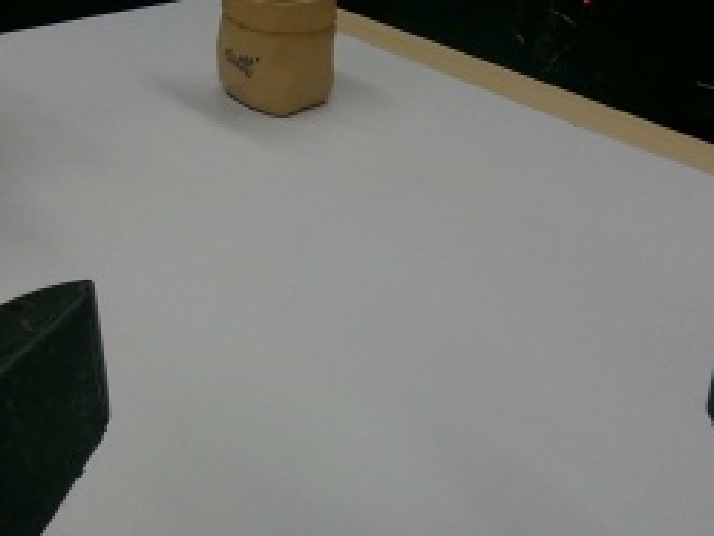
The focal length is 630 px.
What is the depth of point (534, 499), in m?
0.207
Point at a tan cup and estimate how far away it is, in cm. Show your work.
Position in the image: (280, 27)
Edge pixels: (220, 39), (332, 45)
Size in pixels = sqrt((332 - 220)^2 + (45 - 39)^2) = 112 px
Actual size: about 7.5 cm
Distance from the camera = focal length * actual size / size in pixels = 630 * 7.5 / 112 = 42.2 cm
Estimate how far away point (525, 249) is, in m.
0.319
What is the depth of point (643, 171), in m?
0.391
